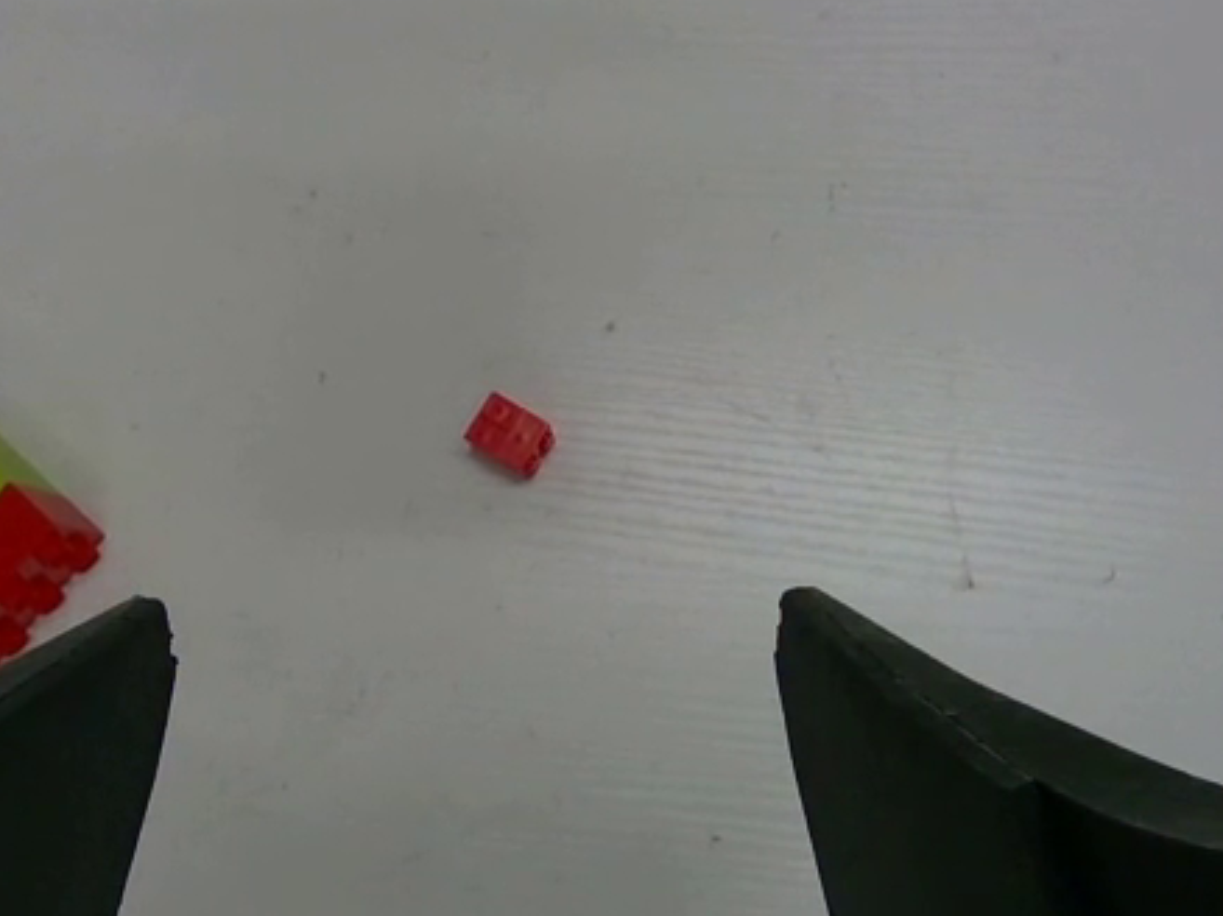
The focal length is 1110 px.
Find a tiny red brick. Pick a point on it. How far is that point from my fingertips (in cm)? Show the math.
Where the fingertips would meet: at (472, 620), depth ≈ 14.9 cm
Tiny red brick: at (509, 434), depth ≈ 30.8 cm
Forward = object depth - fingertip depth = 30.8 - 14.9 = 15.9 cm
Right of the fingertips ≈ 0.5 cm
Down from the fingertips ≈ -3.1 cm
Straight-line distance = sqrt(forward^2 + right^2 + down^2) = sqrt(15.9^2 + 0.5^2 + (-3.1)^2) = 16.2 cm
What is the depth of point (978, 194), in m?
0.320
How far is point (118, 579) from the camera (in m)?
0.328
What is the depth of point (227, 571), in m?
0.325
